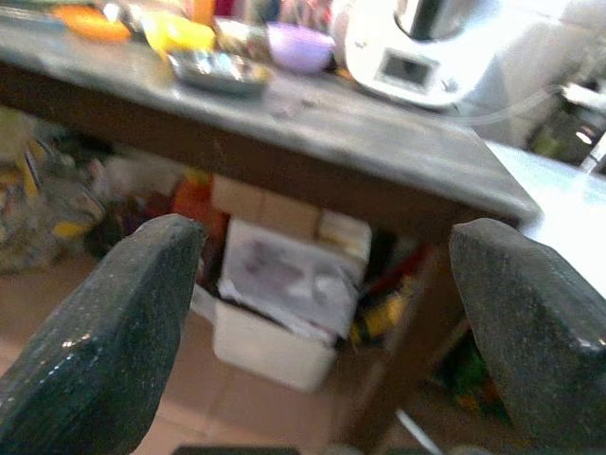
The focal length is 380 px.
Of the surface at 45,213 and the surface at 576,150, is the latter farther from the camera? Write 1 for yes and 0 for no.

0

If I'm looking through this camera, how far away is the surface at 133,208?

I'd say 117.0 cm.

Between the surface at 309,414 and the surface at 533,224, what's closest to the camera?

That's the surface at 533,224.

